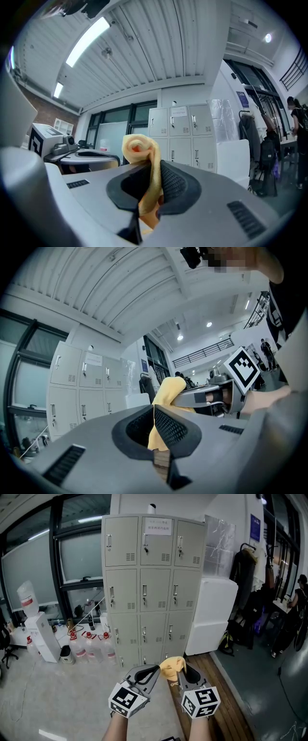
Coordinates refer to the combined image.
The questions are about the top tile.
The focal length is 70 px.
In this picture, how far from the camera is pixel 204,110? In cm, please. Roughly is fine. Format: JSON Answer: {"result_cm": 90}
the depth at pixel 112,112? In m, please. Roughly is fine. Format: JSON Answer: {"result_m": 2.70}
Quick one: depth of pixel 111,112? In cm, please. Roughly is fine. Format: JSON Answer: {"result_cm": 274}
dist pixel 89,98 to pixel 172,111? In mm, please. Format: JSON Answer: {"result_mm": 3478}
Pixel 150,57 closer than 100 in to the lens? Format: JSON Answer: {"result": true}
